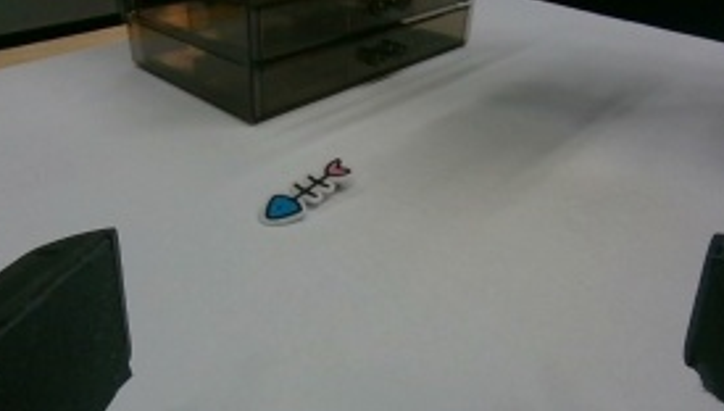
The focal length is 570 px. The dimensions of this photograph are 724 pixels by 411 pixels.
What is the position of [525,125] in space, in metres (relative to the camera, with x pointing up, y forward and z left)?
(0.051, 0.367, -0.104)

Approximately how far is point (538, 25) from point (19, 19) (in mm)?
1587

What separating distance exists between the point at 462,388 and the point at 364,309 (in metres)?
0.05

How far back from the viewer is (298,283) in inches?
9.03

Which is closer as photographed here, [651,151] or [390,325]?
[390,325]

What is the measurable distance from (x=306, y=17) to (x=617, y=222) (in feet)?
0.68

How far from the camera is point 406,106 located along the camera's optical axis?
0.38 metres

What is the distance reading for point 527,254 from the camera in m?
0.25

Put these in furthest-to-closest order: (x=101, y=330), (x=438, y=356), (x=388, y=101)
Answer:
(x=388, y=101)
(x=438, y=356)
(x=101, y=330)

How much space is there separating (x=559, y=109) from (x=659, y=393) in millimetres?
238

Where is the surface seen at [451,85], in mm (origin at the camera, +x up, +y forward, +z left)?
(85, 413, -64)

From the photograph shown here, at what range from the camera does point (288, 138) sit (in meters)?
0.33

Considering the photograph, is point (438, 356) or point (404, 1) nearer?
point (438, 356)

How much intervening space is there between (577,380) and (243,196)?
169mm

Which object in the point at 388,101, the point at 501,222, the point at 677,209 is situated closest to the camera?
the point at 501,222

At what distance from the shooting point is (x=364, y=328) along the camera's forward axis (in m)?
0.21

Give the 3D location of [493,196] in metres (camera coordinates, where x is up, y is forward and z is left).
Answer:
(0.004, 0.293, -0.067)

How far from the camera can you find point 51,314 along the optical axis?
0.220 feet

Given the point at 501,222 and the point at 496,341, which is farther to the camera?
the point at 501,222

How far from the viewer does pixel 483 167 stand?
31.8 cm

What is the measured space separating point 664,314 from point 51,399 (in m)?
0.23

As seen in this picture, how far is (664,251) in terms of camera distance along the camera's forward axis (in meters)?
0.26

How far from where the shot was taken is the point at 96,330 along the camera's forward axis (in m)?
0.08
